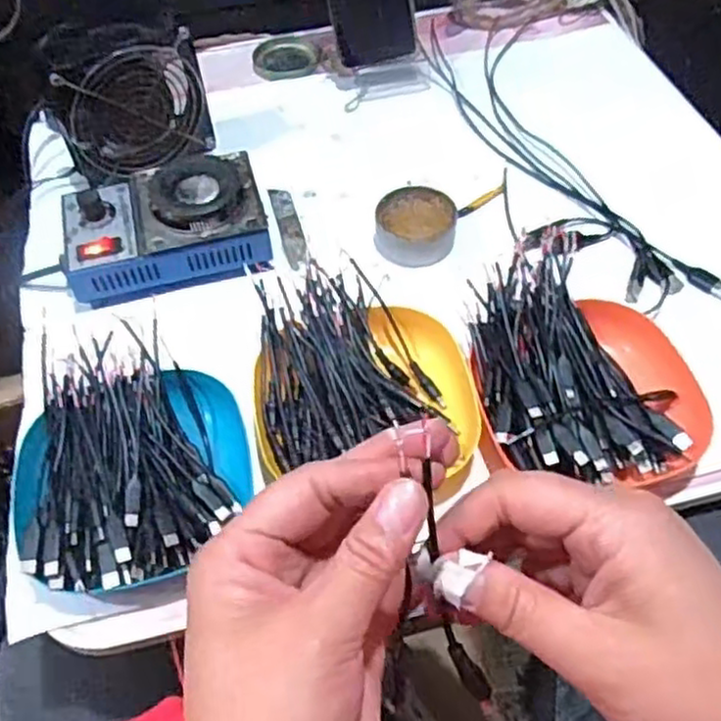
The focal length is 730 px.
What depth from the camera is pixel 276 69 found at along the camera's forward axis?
0.721m

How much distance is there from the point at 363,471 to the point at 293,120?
0.508 m

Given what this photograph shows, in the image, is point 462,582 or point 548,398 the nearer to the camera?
point 462,582

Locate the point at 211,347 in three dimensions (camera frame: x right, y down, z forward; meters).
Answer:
(-0.098, -0.009, 0.479)

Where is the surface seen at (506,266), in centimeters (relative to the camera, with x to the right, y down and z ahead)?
(10.1, -6.4, 50.2)

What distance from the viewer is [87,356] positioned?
0.471 metres

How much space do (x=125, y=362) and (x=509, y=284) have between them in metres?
0.260

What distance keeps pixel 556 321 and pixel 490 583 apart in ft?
0.887

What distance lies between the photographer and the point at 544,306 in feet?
1.591

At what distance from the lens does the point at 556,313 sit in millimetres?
484

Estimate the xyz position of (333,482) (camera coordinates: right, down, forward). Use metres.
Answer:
(-0.009, 0.041, 0.246)

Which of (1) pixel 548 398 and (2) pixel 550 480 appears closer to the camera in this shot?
(2) pixel 550 480

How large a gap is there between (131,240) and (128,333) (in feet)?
0.299

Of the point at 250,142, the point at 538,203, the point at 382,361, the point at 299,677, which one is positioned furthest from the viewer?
the point at 250,142

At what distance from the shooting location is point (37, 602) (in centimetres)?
41.9

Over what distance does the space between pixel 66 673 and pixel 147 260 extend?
0.297m

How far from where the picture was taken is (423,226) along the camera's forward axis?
21.87 inches

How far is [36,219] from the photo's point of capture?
2.014ft

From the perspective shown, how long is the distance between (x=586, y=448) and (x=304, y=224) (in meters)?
0.296

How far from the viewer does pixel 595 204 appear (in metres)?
0.598

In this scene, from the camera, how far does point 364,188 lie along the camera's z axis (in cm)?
62.3

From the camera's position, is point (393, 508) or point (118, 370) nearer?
point (393, 508)

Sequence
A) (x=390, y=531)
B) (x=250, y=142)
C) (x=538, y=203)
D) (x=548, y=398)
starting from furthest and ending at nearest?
(x=250, y=142) → (x=538, y=203) → (x=548, y=398) → (x=390, y=531)
